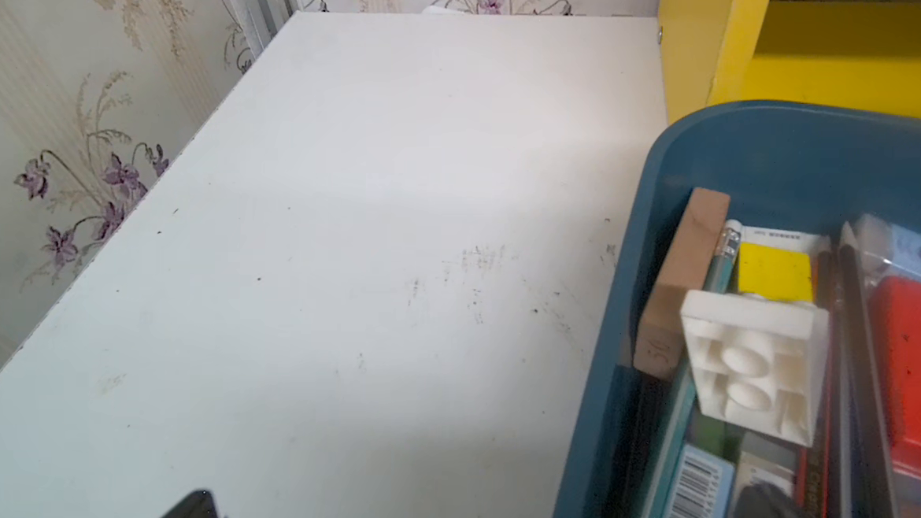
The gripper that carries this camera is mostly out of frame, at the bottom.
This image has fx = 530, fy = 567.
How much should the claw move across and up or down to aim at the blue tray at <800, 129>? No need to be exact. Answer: Right: 12 centimetres and up: 2 centimetres
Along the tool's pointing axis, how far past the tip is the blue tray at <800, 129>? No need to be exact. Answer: Approximately 13 centimetres
